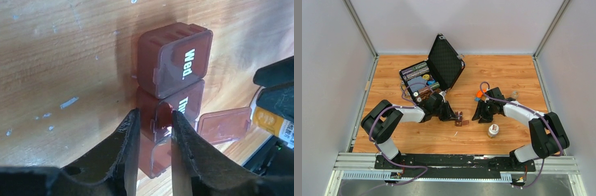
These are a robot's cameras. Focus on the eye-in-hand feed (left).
Q1. Quick one: lateral offset from the jaws to the strip at x=177, y=58?
A1. right: 1.0 cm

Q2. What is the depth gap between the gripper fingertips and the strip at x=177, y=58, along the approach direction only?
A2. roughly 1.1 cm

